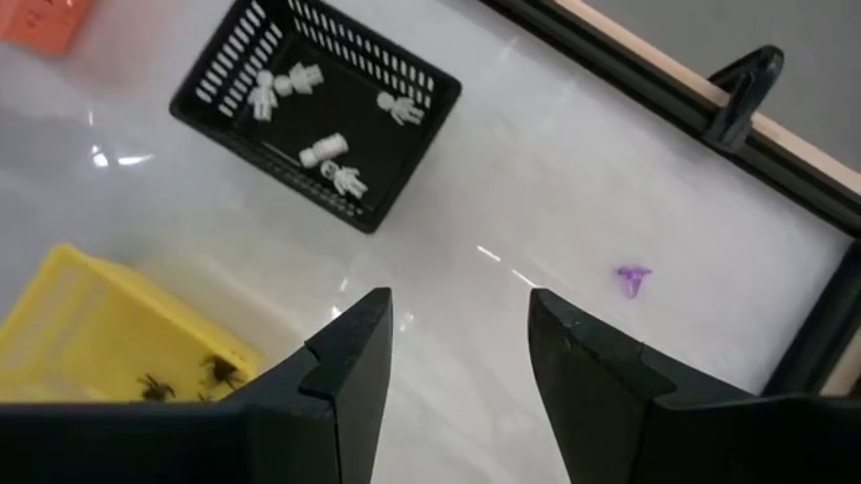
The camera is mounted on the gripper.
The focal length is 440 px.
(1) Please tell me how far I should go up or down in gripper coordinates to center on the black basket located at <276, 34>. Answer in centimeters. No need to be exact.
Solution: 8 cm up.
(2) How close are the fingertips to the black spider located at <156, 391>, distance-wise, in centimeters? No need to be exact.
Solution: 31 cm.
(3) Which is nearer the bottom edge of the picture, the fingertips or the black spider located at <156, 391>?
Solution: The black spider located at <156, 391>.
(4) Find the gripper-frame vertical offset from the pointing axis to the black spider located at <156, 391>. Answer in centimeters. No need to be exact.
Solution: 16 cm down.
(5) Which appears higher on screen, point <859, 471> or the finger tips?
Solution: The finger tips.
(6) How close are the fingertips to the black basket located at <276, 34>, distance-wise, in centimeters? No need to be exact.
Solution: 29 cm.
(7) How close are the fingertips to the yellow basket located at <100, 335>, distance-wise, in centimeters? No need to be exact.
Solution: 33 cm.
